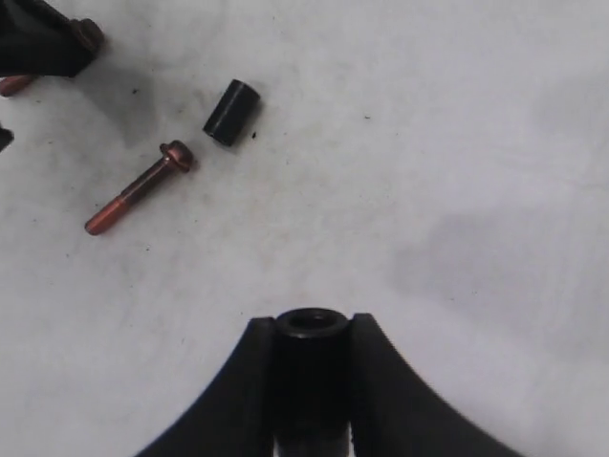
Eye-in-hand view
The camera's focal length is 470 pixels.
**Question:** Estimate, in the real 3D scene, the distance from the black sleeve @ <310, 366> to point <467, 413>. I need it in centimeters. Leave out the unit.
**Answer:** 16.1

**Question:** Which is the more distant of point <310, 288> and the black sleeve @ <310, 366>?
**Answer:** point <310, 288>

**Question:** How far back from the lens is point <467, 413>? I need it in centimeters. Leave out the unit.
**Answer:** 23.0

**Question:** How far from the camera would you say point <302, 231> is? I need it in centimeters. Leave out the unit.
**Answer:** 24.9

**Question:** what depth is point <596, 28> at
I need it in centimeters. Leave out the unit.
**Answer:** 22.3

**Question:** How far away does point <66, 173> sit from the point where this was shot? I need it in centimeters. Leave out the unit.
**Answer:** 27.1

